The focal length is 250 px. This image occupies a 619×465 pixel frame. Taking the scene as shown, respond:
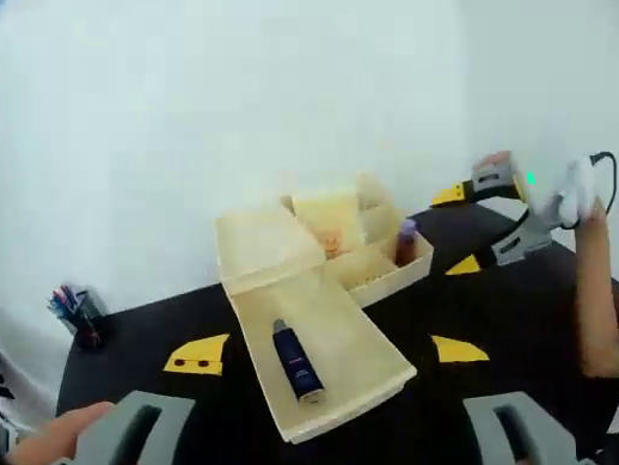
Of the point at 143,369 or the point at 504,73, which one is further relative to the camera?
the point at 504,73

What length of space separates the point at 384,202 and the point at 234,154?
317 mm

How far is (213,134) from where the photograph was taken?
1.305 ft

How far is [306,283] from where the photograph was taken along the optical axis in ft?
1.10

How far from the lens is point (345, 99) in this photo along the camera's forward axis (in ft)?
1.49

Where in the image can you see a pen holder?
(79, 313)

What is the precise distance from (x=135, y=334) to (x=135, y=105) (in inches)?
16.73

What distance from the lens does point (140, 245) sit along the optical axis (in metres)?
0.42

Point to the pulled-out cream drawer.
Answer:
[348,341]

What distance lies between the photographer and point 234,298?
11.84 inches

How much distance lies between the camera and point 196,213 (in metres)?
0.45

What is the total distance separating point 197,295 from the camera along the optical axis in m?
0.49

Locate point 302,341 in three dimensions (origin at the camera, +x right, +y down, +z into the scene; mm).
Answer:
(-9, 129, 282)

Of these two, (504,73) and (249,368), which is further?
(504,73)

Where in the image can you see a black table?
[463, 418]

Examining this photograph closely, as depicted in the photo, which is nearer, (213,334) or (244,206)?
(213,334)

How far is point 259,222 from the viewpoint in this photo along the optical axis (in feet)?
1.36

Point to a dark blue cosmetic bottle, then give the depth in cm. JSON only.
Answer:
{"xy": [296, 361], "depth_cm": 23.9}

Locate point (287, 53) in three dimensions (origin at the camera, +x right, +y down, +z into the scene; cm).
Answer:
(-4.5, -32.3, 37.4)

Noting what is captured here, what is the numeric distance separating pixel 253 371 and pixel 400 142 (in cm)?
55.8

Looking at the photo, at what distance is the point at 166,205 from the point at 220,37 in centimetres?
31.7
